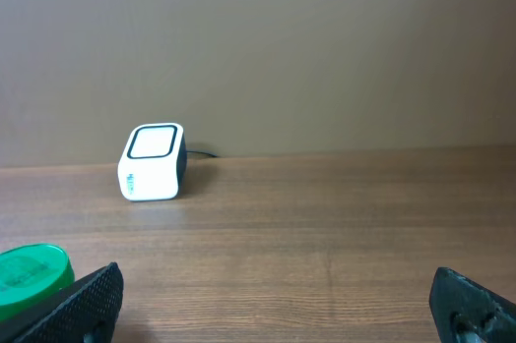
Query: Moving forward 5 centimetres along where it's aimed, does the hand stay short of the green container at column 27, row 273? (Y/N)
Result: Y
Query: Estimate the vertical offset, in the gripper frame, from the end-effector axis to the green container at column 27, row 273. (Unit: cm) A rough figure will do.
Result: down 11
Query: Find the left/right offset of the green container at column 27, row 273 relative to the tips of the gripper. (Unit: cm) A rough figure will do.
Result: left 19
